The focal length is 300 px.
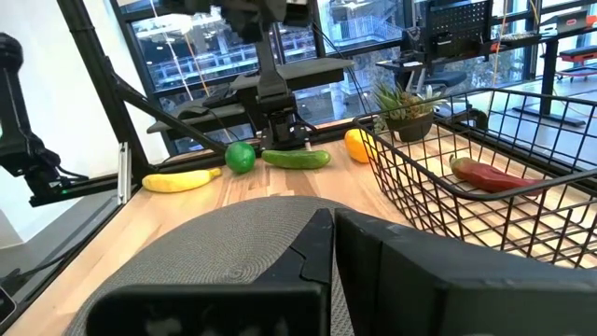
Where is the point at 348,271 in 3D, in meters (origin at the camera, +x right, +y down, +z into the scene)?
(0.012, 0.029, 0.084)

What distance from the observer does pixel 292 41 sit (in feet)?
10.320

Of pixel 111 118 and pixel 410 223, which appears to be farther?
pixel 111 118

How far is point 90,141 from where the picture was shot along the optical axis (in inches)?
117.82

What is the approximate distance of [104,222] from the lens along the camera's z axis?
1.893ft

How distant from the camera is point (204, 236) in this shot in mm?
440

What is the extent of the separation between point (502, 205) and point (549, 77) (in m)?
3.450

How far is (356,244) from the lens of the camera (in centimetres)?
7.9

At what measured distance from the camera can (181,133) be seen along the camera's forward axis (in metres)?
0.777

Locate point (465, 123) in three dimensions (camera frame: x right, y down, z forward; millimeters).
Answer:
(344, -94, 640)

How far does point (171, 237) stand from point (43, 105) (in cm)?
321.7

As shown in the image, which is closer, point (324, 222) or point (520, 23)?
point (324, 222)

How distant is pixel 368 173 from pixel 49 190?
2.540ft

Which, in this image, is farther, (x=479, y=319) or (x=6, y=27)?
(x=6, y=27)

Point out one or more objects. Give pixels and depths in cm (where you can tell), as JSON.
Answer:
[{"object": "basket", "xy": [438, 177]}, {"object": "chilli", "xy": [486, 175], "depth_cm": 41.4}]

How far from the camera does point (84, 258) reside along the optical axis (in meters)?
0.468

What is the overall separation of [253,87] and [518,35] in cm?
254.6

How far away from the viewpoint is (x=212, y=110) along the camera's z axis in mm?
1148
